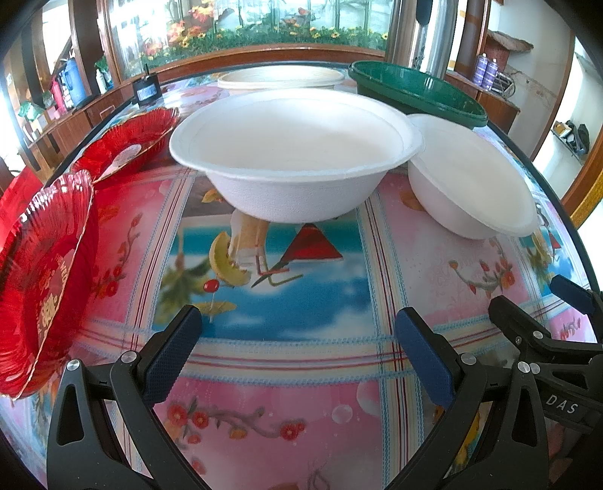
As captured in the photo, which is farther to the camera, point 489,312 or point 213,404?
point 489,312

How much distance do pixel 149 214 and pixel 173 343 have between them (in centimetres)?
11.9

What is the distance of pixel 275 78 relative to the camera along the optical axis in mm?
247

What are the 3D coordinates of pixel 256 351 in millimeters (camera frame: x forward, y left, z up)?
(103, 20, -51)

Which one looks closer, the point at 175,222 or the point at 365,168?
the point at 365,168

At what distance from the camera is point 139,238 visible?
0.14m

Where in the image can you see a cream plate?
(281, 77)

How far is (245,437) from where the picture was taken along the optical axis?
7.8cm

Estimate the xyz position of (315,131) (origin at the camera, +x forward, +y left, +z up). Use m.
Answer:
(0.169, -0.013, 0.092)

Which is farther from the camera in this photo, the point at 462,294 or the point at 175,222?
the point at 175,222

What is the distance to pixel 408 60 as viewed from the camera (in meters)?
0.27

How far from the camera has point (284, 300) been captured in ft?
0.39

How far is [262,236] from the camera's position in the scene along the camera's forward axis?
0.14 meters

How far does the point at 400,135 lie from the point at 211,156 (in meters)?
0.12

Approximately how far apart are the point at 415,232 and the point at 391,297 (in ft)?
0.17

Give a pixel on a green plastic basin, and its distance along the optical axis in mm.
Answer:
(418, 91), 248 mm

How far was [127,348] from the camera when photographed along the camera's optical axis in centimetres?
9.8

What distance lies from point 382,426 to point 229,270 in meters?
0.12

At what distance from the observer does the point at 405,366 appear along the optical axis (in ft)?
0.32
